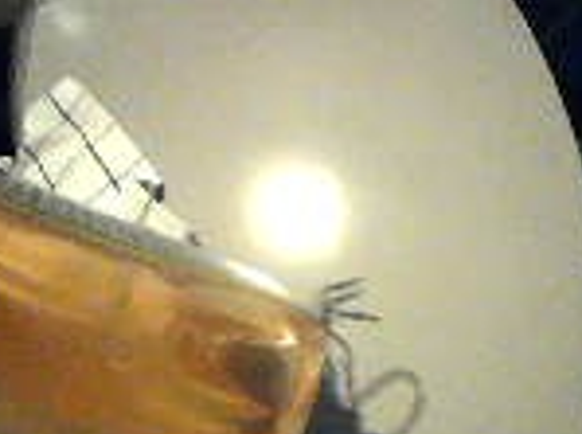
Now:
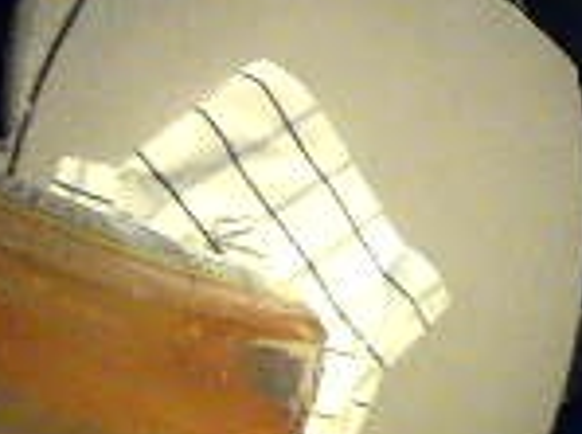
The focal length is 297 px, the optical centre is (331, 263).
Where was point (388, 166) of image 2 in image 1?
[165, 116]
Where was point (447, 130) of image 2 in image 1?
[249, 61]
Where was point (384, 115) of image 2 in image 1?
[168, 74]
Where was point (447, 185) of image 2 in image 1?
[245, 113]
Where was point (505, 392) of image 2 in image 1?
[434, 402]
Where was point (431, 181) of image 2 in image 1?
[220, 115]
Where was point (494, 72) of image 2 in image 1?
out of view
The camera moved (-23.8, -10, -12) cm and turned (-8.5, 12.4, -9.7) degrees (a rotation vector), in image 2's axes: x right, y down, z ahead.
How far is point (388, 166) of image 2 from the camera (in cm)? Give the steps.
Same point in image 1: (165, 116)
Lens distortion: too large to triangulate
Estimated depth ≈ 30.2 cm
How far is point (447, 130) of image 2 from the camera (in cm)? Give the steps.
Same point in image 1: (249, 61)
Lens distortion: too large to triangulate
Estimated depth ≈ 33.1 cm
